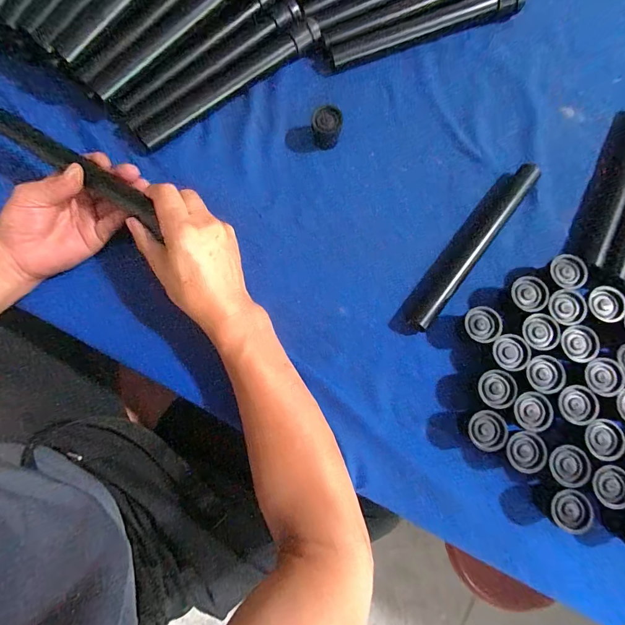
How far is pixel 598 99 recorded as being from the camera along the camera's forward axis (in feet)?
1.354

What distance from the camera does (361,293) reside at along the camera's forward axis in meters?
0.386

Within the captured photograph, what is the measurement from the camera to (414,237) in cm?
39.4

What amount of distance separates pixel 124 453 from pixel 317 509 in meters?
0.282

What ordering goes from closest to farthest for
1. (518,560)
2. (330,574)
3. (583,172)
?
(330,574) < (518,560) < (583,172)

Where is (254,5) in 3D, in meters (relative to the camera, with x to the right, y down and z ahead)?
(-0.069, -0.367, 0.416)

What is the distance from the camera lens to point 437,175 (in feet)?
1.321

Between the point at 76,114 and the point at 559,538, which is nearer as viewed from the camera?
the point at 559,538

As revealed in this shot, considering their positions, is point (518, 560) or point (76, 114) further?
point (76, 114)

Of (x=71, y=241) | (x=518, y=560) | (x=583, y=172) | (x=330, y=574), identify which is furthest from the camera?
(x=583, y=172)

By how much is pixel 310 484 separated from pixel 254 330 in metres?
0.138

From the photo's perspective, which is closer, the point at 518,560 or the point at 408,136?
the point at 518,560

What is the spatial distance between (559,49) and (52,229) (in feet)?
2.020

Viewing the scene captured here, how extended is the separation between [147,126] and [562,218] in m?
0.479

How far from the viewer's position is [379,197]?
40.6 centimetres

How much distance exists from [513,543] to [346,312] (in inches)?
10.66

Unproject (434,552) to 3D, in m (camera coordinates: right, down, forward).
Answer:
(0.310, 0.608, 0.881)

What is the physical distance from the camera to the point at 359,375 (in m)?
0.360

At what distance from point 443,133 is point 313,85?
0.543ft

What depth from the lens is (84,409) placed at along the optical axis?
439 mm

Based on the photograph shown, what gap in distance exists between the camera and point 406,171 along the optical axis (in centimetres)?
40.7

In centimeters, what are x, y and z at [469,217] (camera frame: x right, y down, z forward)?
(17.6, -10.6, 38.8)

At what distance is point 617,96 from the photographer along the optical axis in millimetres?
410
